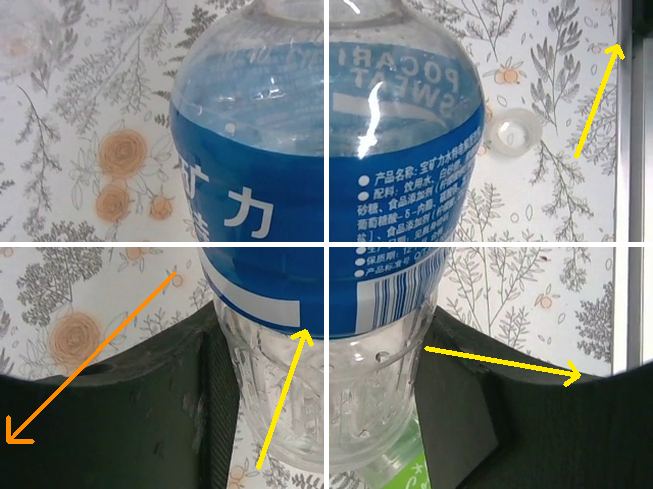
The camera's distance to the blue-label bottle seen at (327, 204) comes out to six centimetres.
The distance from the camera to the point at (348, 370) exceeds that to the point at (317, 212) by three centimetres.
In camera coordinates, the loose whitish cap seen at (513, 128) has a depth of thirty centimetres.
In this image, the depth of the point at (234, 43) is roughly eight centimetres.
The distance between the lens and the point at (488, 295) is twenty-eight centimetres.
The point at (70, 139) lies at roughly thirty-two centimetres from the camera.
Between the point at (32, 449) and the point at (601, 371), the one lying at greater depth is the point at (601, 371).
